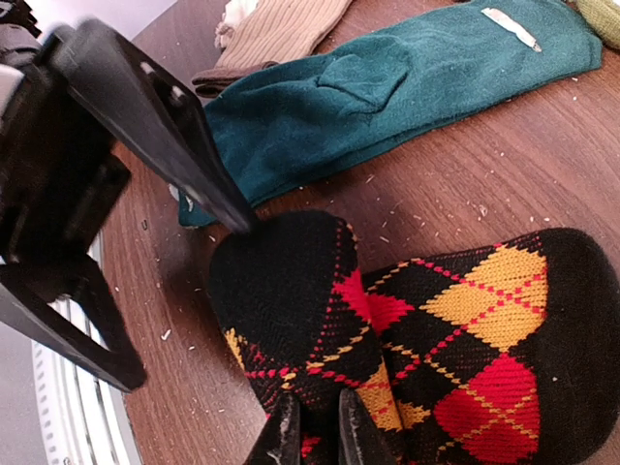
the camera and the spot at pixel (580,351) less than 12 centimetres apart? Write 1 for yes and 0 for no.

1

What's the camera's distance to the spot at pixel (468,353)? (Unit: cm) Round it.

Close to 9 centimetres.

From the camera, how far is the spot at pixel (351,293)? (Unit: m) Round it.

The camera is 0.09 metres from the spot at pixel (351,293).

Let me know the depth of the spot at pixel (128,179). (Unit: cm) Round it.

Somewhere near 14 centimetres.

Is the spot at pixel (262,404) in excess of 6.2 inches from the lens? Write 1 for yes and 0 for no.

0

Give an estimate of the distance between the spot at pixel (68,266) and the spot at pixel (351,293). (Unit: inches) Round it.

Around 5 inches.

